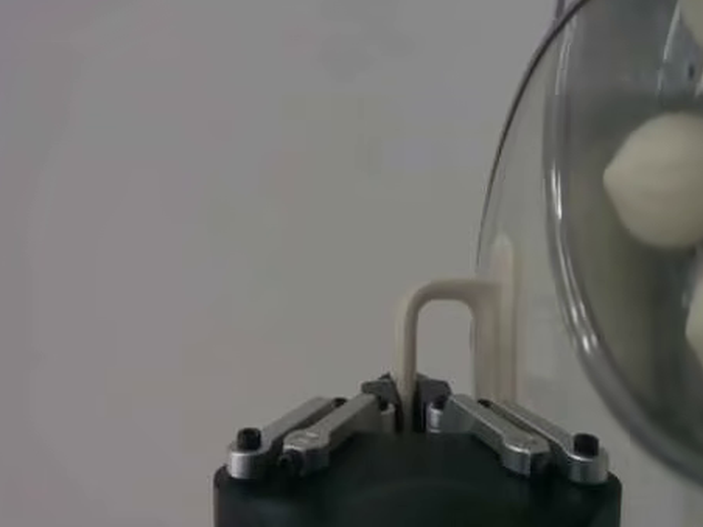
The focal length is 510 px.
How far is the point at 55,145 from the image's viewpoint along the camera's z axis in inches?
21.68

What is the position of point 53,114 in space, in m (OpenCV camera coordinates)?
(-0.311, -0.156, 0.550)

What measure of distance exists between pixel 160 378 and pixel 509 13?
1.754 ft

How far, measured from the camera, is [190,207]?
54.8 centimetres

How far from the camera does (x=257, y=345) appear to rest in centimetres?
54.4

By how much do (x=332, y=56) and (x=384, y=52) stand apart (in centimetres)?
5.6

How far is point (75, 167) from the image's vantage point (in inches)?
21.68

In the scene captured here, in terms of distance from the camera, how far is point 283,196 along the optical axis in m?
0.54

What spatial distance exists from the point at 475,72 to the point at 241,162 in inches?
10.46

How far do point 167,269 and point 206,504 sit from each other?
0.25 meters

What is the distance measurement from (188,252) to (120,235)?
0.242 ft

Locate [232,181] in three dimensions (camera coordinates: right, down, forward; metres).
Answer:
(-0.124, -0.087, 0.546)

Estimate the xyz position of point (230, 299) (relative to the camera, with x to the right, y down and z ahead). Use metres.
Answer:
(-0.126, 0.037, 0.545)

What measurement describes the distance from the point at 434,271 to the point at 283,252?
0.527 ft

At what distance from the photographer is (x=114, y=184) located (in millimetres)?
550

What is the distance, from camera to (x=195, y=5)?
0.54 m

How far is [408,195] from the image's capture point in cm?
54.0

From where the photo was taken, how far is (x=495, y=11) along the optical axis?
53.5 centimetres
